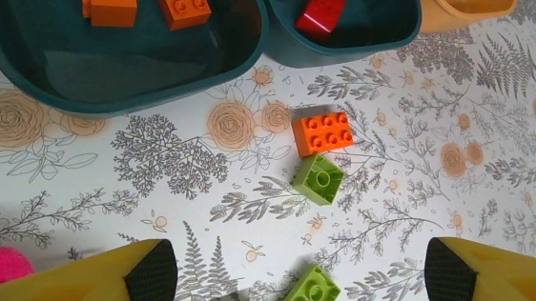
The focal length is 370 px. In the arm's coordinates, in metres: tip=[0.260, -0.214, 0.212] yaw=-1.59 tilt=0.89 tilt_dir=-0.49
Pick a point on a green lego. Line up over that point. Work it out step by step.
Green lego: at (319, 178)
Going straight down, the gripper lands at: (161, 245)
Offset right in the picture ≈ 0.121 m
Offset up in the picture ≈ 0.052 m
Picture right, in the arm's axes = (cos(yaw), sin(yaw)) = (cos(-1.59), sin(-1.59)) = (-0.019, -1.000)
Picture up, in the arm's axes = (-sin(yaw), cos(yaw)) = (1.000, -0.019)
Move = offset right * picture right + offset up * picture up = 0.121 * (-0.019, -1.000) + 0.052 * (1.000, -0.019) = (0.050, -0.122) m
Goal = tip + move = (0.260, -0.214) + (0.050, -0.122) = (0.310, -0.336) m
Distance to move = sqrt(0.050^2 + (-0.122)^2) = 0.132 m
Lined up to begin with (within 0.02 m)? 0.132 >= 0.02, so no
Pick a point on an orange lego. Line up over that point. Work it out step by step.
Orange lego: at (324, 132)
Going straight down, the gripper lands at: (161, 245)
Offset right in the picture ≈ 0.123 m
Offset up in the picture ≈ 0.091 m
Picture right, in the arm's axes = (cos(yaw), sin(yaw)) = (cos(-1.59), sin(-1.59)) = (-0.019, -1.000)
Picture up, in the arm's axes = (-sin(yaw), cos(yaw)) = (1.000, -0.019)
Move = offset right * picture right + offset up * picture up = 0.123 * (-0.019, -1.000) + 0.091 * (1.000, -0.019) = (0.089, -0.125) m
Goal = tip + move = (0.260, -0.214) + (0.089, -0.125) = (0.349, -0.339) m
Distance to move = sqrt(0.089^2 + (-0.125)^2) = 0.153 m
Lined up to begin with (within 0.02 m)? 0.153 >= 0.02, so no
